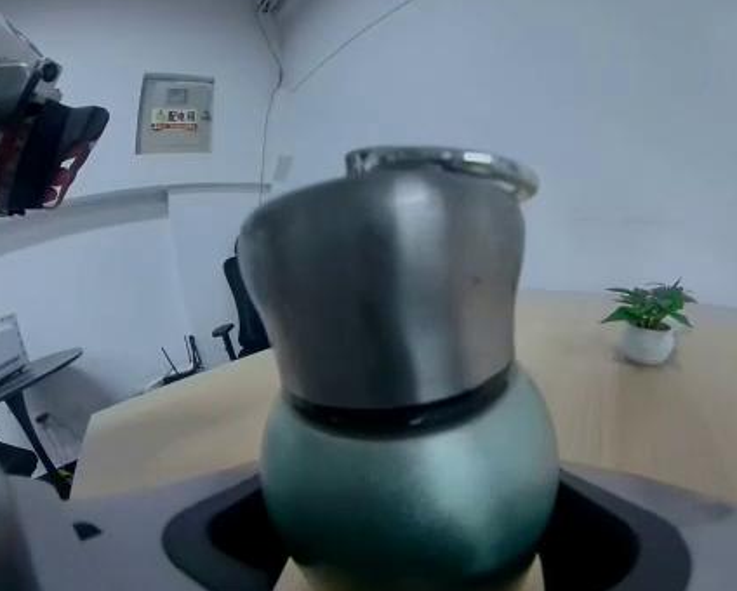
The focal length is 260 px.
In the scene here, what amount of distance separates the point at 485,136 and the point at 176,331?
1.965 m

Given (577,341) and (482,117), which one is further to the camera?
(482,117)

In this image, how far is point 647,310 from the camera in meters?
0.185

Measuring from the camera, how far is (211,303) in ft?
5.511

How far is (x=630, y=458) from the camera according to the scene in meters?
0.099

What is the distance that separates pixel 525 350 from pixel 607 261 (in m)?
0.614

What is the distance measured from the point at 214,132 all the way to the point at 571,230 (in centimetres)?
206.9

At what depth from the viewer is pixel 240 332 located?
1.655 m

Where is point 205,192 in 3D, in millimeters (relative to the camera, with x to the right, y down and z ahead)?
(-1069, -696, 1611)

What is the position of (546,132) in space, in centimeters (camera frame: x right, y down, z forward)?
(54.5, -55.0, 68.0)

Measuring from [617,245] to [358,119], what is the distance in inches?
50.26

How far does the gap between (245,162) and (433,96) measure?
134.9 cm

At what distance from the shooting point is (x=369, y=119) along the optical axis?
121.3cm

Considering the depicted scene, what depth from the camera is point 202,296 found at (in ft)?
5.391

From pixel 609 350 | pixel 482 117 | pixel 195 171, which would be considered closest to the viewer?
pixel 609 350

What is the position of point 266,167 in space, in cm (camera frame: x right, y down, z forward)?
(-73.9, -92.6, 182.6)

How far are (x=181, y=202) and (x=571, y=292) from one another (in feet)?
6.826

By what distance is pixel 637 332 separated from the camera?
190mm

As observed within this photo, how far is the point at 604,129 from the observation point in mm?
548

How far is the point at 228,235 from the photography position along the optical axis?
1735mm

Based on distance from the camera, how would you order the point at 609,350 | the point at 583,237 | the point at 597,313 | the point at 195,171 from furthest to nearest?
the point at 195,171 → the point at 583,237 → the point at 597,313 → the point at 609,350

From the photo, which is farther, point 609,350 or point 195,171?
point 195,171
